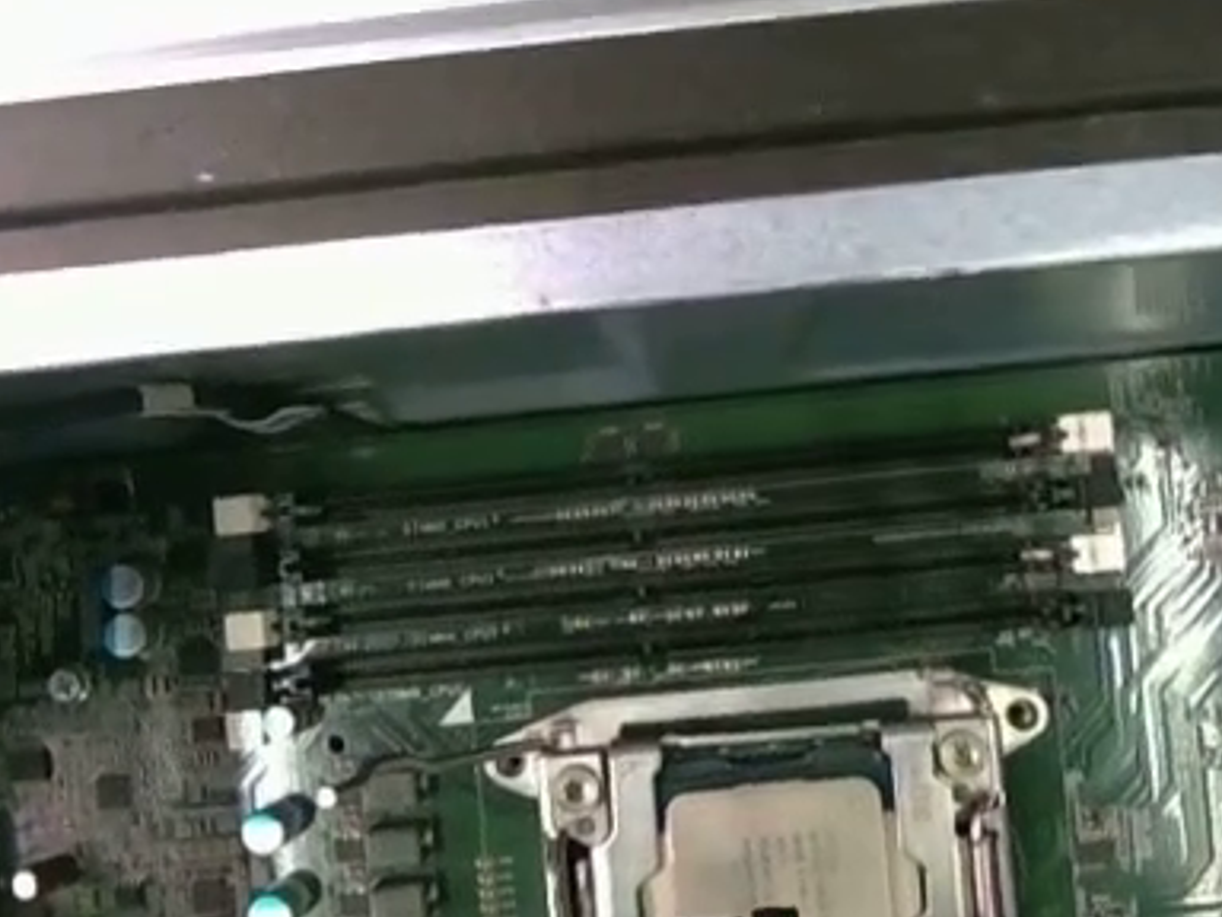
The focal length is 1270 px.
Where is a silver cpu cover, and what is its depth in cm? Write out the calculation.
Location: (841, 803)
Endpoints: (552, 912), (1011, 870)
Apparent span = √((1011 - 552)² + (912 - 870)²) = 461 px
Physical span ≈ 8.2 cm
Depth = focal length × physical span / apparent span = 1270 × 8.2 / 461 = 22.6 cm
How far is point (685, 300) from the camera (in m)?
0.086
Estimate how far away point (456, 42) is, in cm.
26.3
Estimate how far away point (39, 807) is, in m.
0.235
